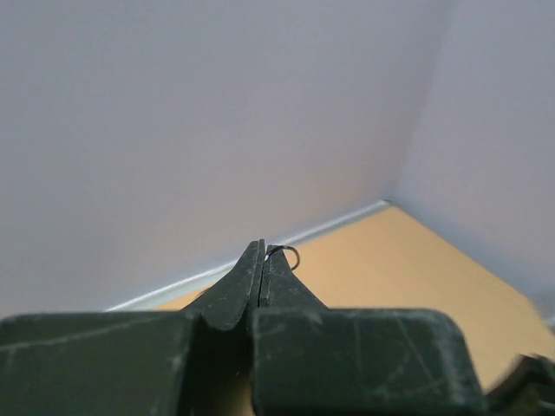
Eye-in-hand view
Query: i need the depth for the spot at pixel column 151, row 403
Result: The camera is 1.2 inches from the spot at pixel column 151, row 403.
Query: Quick sanity check: the spot at pixel column 54, row 122 more than 24 inches out from the camera? Answer yes or no.
Result: No
Query: closer to camera: the spot at pixel column 99, row 132 or the spot at pixel column 163, row 206?
Result: That's the spot at pixel column 99, row 132.
Query: The spot at pixel column 54, row 122 from the spot at pixel column 275, row 264, distance?
Result: roughly 16.7 inches
Query: The spot at pixel column 345, row 189 — depth?
Result: About 32.7 inches.
Query: How far is it from the spot at pixel column 539, row 332 over to the spot at pixel column 151, row 403?
Result: Roughly 32.6 inches.
